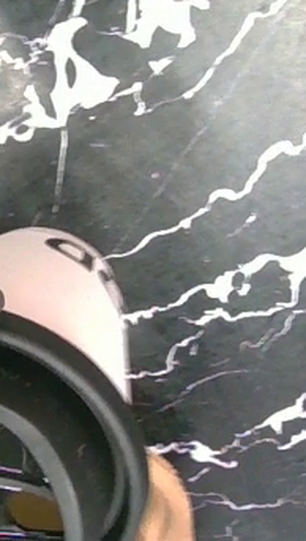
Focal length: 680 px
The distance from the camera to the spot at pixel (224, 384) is 27.9cm.
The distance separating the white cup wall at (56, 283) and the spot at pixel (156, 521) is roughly 11.7cm.
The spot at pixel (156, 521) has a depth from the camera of 25.8cm.
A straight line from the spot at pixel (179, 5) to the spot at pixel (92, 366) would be 12.5cm long.
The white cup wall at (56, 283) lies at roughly 19.3cm from the camera.
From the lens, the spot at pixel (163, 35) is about 22.2cm away.
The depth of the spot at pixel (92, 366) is 14.7cm.
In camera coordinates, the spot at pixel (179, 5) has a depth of 21.8cm.
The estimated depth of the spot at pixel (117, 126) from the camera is 23.5cm.
